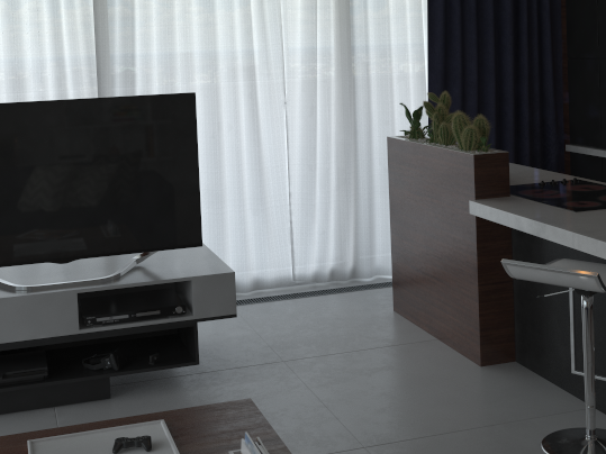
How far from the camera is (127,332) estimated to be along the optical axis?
170 inches

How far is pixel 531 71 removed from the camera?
636 cm

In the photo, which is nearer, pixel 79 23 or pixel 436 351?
pixel 436 351

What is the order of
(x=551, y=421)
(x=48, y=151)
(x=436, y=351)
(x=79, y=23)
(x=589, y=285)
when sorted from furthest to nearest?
(x=79, y=23)
(x=436, y=351)
(x=48, y=151)
(x=551, y=421)
(x=589, y=285)

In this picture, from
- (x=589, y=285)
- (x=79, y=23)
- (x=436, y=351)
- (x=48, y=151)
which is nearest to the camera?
(x=589, y=285)

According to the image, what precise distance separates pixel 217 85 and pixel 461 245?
1.91 metres

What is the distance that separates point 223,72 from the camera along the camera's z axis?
5848mm

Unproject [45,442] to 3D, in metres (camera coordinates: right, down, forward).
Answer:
(-0.76, 0.63, 3.07)

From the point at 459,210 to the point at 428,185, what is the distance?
13.4 inches

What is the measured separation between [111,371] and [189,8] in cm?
230

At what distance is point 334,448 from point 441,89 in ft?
9.80

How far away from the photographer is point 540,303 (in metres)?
4.37

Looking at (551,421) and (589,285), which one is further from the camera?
(551,421)

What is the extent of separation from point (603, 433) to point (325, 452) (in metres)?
1.02

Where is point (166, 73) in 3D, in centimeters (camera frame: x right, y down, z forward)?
(-79, -88, 568)

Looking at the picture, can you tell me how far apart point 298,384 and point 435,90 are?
2.43 meters

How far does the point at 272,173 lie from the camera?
19.7 feet

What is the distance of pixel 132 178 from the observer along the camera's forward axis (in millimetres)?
4426

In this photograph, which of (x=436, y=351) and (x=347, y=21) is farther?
(x=347, y=21)

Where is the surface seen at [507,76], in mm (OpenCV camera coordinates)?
(1309, -955, 6271)

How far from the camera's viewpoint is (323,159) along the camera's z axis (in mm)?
6089

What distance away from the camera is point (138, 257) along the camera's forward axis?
15.2 ft

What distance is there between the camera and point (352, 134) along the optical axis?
6091 mm
